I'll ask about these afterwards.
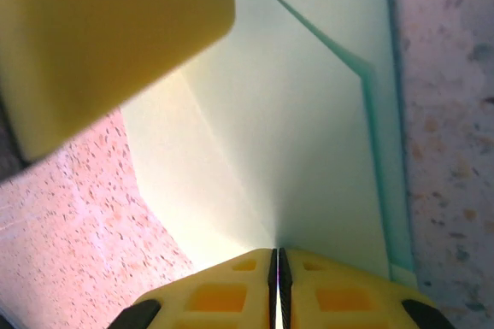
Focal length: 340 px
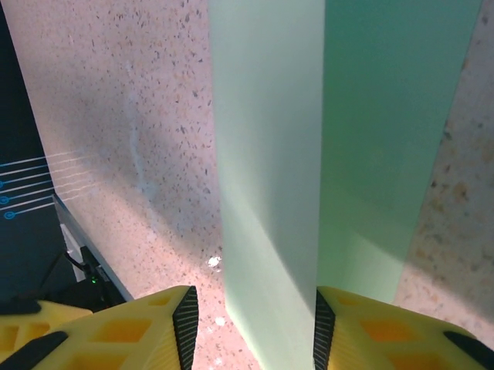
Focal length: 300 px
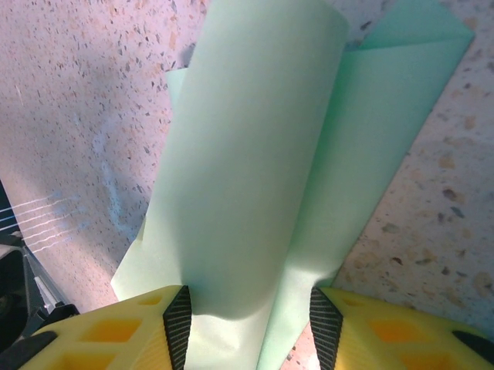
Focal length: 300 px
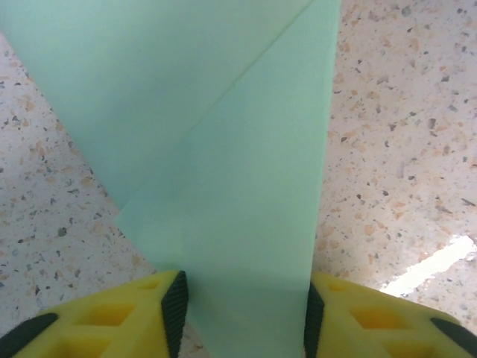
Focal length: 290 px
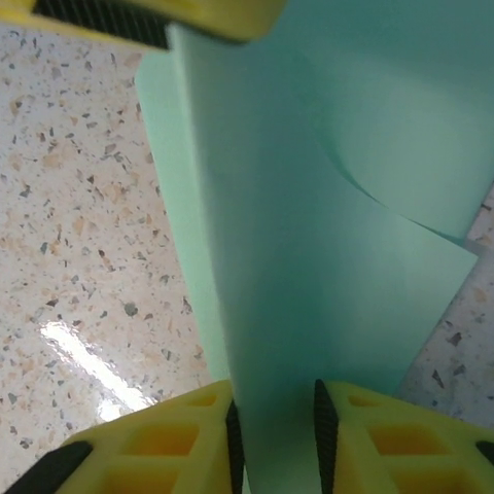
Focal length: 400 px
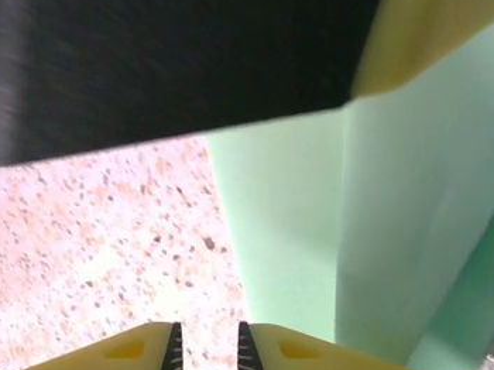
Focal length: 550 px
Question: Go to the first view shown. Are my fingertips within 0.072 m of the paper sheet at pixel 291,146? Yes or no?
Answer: yes

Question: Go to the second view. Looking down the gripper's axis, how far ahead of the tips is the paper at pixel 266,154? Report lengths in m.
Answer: About 0.054 m, forward only.

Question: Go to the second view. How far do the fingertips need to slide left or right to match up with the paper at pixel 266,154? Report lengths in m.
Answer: Roughly 0.006 m to the right for the paper at pixel 266,154.

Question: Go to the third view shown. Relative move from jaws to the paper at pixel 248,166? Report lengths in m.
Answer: 0.001 m to the left, 0.043 m up and 0.004 m forward from the fingertips.

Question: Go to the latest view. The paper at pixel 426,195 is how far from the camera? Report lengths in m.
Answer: 0.099 m from the camera.

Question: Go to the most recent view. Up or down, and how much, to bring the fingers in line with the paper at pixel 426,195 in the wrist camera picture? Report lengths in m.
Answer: Go 0.020 m up.

